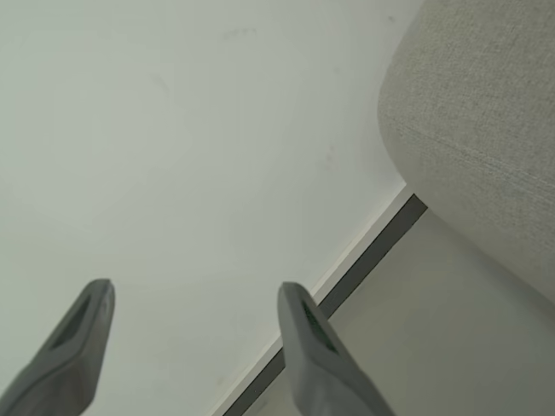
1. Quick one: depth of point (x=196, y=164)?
0.640 m.
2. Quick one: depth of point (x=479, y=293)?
0.610 m.
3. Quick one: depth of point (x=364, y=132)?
0.692 m.
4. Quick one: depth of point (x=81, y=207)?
0.618 m.
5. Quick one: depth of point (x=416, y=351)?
0.635 m.
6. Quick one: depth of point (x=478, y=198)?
0.303 m.
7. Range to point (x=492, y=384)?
0.530 m.
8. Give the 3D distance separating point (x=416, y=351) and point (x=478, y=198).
0.404 m.
